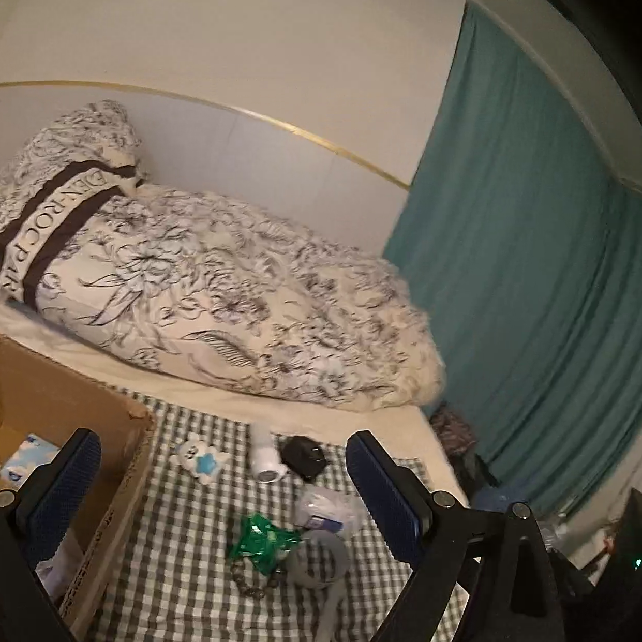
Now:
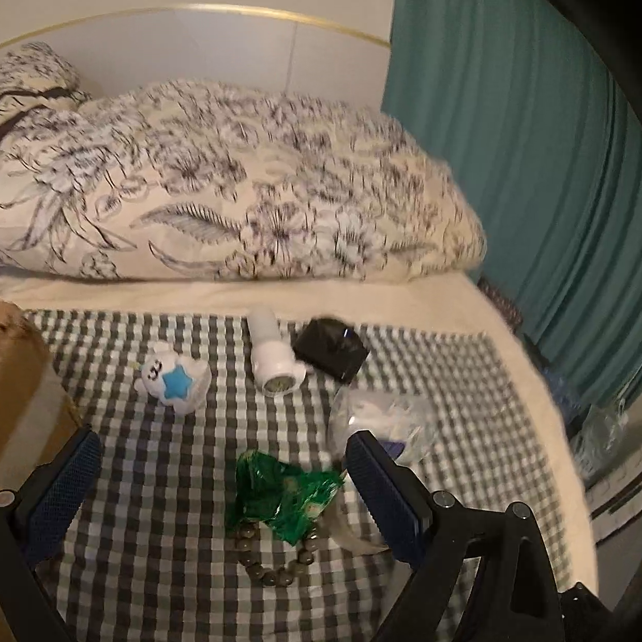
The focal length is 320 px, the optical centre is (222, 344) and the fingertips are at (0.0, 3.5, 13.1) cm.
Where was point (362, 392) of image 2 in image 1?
[319, 489]
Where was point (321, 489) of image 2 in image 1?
[287, 542]
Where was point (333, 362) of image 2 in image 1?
[303, 467]
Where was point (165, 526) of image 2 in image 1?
[186, 553]
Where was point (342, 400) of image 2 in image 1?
[305, 492]
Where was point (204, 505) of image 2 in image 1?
[212, 543]
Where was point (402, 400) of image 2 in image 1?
[345, 497]
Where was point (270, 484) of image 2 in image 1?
[259, 533]
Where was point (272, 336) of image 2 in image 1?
[267, 443]
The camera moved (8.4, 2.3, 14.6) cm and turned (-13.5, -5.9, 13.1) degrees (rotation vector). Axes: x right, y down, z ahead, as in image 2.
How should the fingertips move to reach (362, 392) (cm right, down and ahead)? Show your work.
Same point in image 1: (319, 489)
Lens distortion: too large to triangulate
Depth by eye ≈ 24.9 cm
Right of the camera ≈ 11.8 cm
Down from the camera ≈ 4.0 cm
From the fingertips = (right, down, depth) - fingertips = (11.8, 4.0, 24.9) - (0.0, 3.5, 13.1) = (11.8, 0.5, 11.8) cm
If I closed now, would that point be between the fingertips? no
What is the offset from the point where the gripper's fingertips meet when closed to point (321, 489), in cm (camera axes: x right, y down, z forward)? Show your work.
Same point in image 1: (287, 542)
Lens distortion: too large to triangulate
Depth by eye ≈ 20.6 cm
Right of the camera ≈ 7.1 cm
Down from the camera ≈ 10.5 cm
From the fingertips = (right, down, depth) - fingertips = (7.1, 10.5, 20.6) - (0.0, 3.5, 13.1) = (7.1, 7.0, 7.5) cm
If I closed now, would that point be between the fingertips? no
